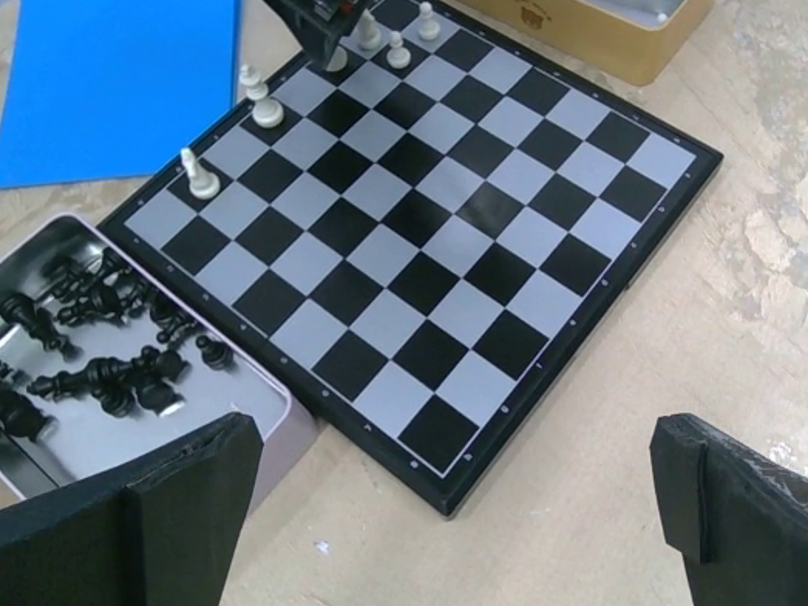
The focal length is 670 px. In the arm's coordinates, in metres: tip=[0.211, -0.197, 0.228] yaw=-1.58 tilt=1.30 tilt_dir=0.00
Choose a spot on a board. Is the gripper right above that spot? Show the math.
Board: at (422, 240)
Spot straight below the gripper: (498, 557)
Error right in the image ≈ -0.045 m
Error up in the image ≈ 0.178 m
Image right, in the arm's axes = (cos(yaw), sin(yaw)) = (cos(-1.58), sin(-1.58)) = (-0.009, -1.000)
Image up, in the arm's axes = (-sin(yaw), cos(yaw)) = (1.000, -0.009)
Move = error right × image right + error up × image up = -0.045 × (-0.009, -1.000) + 0.178 × (1.000, -0.009) = (0.178, 0.043) m
New position = tip + move = (0.211, -0.197) + (0.178, 0.043) = (0.389, -0.154) m
Length of the move = √(0.178² + 0.043²) = 0.183 m
Lined up (within 0.02 m)? 0.183 ≥ 0.02, so no
